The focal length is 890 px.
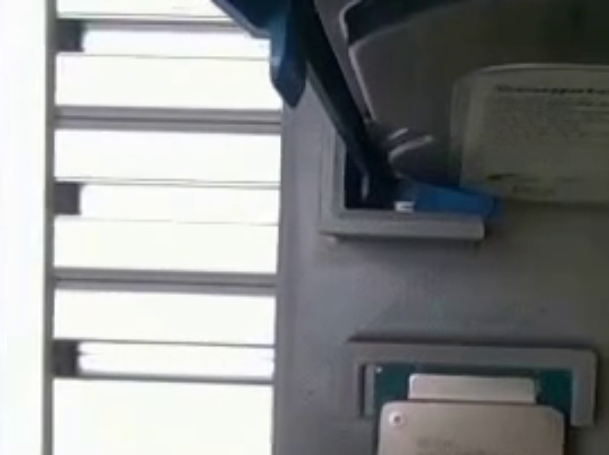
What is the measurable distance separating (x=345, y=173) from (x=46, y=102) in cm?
9.3

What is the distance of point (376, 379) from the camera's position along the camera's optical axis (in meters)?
0.202

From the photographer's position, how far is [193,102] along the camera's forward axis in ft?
0.751

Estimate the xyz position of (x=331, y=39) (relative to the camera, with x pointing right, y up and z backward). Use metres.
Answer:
(0.003, 0.020, -0.096)

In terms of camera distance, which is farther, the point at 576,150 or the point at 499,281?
the point at 499,281

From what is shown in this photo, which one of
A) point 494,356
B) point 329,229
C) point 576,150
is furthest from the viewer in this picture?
point 494,356

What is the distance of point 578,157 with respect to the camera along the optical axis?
0.458ft

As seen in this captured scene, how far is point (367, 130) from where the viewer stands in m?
0.143

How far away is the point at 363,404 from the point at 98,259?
0.256ft

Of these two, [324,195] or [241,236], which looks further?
[241,236]

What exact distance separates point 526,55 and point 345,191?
9.3cm

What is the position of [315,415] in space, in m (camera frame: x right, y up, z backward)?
(0.003, -0.045, -0.213)

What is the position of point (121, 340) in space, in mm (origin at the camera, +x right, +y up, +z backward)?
(-45, -29, -230)

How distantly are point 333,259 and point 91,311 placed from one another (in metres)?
0.064

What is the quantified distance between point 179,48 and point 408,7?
0.525ft

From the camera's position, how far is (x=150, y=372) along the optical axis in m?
0.229

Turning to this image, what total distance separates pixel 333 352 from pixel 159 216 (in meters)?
0.056

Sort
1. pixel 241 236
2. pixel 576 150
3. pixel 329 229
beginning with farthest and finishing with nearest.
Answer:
1. pixel 241 236
2. pixel 329 229
3. pixel 576 150

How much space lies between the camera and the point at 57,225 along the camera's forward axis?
0.234m

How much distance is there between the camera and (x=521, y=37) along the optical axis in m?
0.081

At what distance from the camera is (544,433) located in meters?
0.193

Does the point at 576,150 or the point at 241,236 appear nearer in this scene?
the point at 576,150

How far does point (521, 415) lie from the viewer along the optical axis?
0.194 metres
